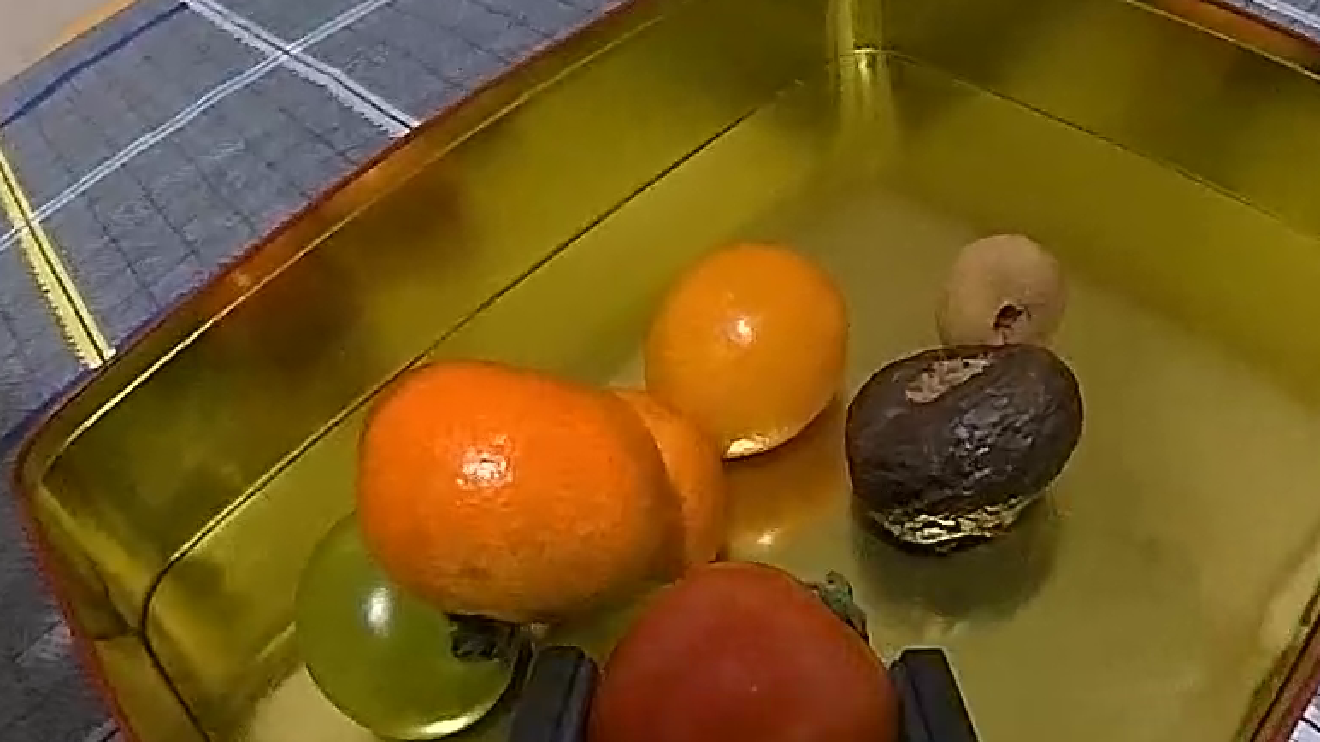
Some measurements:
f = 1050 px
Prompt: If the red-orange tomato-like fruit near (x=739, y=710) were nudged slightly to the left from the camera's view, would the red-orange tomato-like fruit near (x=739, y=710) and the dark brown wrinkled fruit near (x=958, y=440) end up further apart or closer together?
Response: further apart

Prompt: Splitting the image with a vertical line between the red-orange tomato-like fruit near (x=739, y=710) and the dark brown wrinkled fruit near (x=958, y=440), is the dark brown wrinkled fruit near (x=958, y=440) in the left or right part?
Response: right

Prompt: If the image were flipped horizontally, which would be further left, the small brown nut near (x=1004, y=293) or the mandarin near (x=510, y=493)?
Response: the small brown nut

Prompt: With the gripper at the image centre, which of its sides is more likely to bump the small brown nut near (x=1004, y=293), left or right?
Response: right

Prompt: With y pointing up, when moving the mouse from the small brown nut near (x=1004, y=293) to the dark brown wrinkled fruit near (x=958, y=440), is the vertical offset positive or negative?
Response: negative

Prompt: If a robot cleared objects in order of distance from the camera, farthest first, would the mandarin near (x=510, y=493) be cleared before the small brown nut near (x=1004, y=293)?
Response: no

